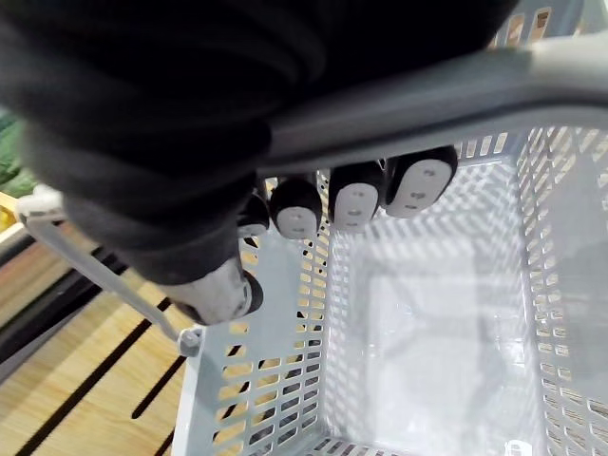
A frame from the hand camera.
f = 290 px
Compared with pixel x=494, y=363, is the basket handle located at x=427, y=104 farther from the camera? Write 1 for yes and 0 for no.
0
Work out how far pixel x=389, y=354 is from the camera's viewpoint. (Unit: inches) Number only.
12.5
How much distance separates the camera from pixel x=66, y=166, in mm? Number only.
48
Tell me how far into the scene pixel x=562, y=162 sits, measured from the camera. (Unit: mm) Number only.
211
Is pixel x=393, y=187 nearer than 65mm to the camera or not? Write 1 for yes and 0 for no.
0
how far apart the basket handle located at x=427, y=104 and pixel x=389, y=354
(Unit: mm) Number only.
313
